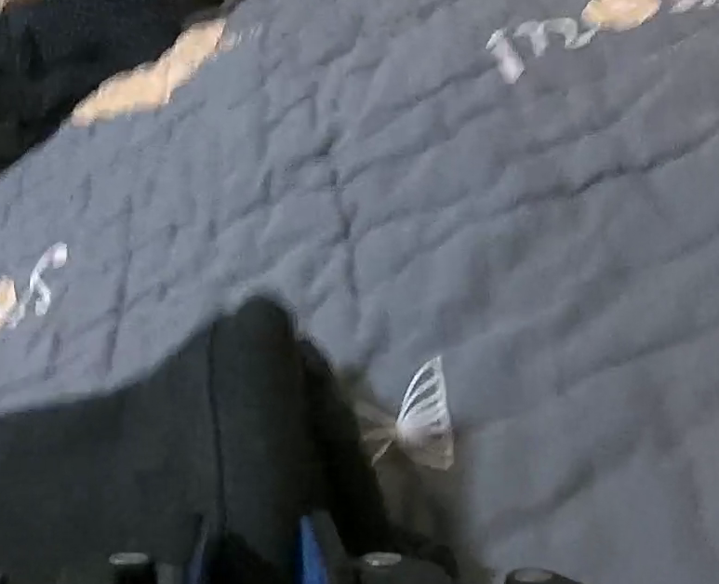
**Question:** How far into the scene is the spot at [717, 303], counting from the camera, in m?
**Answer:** 0.248 m.

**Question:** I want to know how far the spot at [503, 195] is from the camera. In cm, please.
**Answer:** 34.0 cm.

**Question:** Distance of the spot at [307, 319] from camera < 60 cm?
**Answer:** Yep.

